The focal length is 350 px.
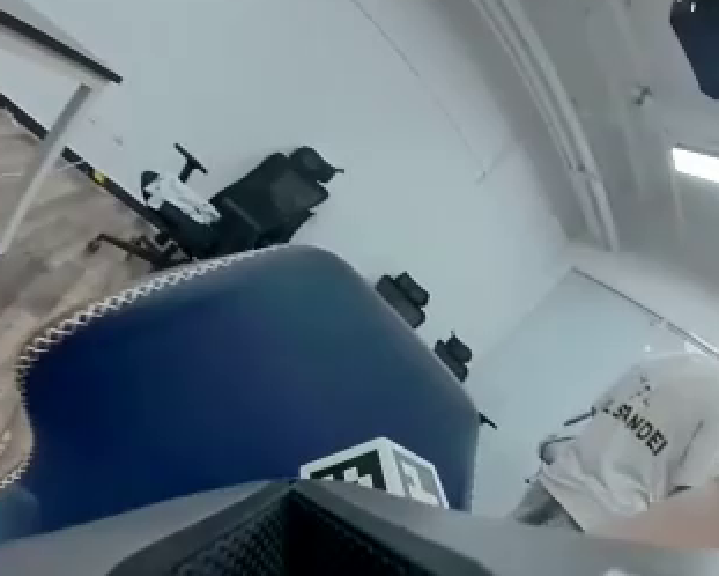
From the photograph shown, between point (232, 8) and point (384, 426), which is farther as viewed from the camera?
point (232, 8)

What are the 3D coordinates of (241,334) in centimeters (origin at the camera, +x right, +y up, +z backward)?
(-8.8, -3.5, -25.0)

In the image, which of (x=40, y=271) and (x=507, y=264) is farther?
(x=507, y=264)

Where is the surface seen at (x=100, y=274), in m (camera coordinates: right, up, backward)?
(-1.150, 0.079, -1.296)

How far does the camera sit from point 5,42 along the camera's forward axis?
0.394 metres

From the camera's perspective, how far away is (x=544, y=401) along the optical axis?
9.299 feet

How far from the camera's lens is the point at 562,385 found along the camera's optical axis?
2824 millimetres

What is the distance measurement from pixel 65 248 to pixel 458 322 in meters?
3.284

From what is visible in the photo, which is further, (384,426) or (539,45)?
(539,45)

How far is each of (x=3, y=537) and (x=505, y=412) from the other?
3.363 meters

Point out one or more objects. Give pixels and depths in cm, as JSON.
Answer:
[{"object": "chair", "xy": [227, 399], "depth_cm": 24.0}]

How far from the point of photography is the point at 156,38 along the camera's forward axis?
5.786ft

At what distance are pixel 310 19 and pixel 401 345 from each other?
2.618 meters

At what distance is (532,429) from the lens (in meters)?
2.729

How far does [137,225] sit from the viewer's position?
1998mm

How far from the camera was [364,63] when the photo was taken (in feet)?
7.639

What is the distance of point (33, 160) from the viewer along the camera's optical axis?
756 millimetres

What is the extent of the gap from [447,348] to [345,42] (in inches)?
98.99
